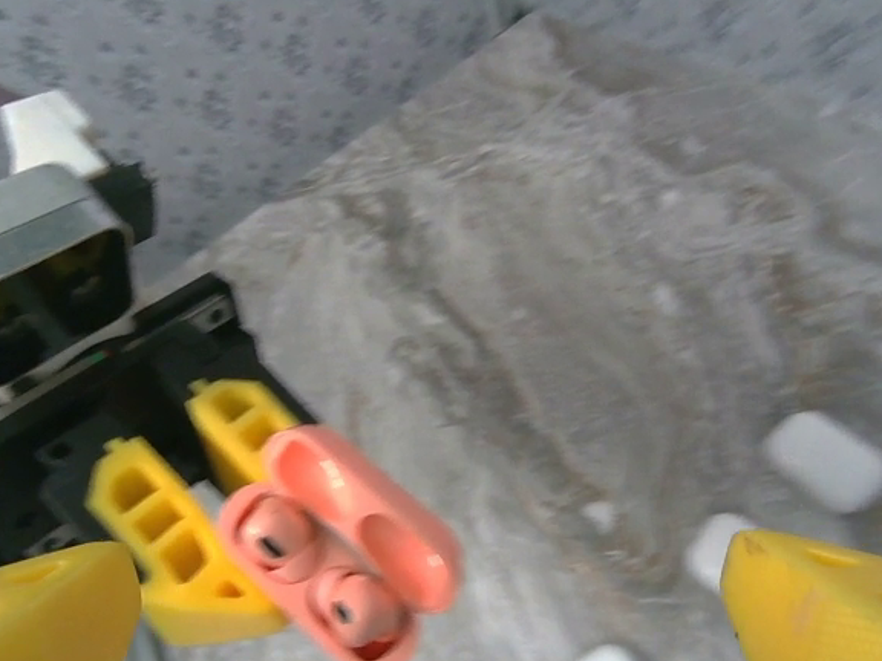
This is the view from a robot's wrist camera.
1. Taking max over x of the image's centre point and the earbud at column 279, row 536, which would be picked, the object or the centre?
The centre
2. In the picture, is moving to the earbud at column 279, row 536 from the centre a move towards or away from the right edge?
Away from
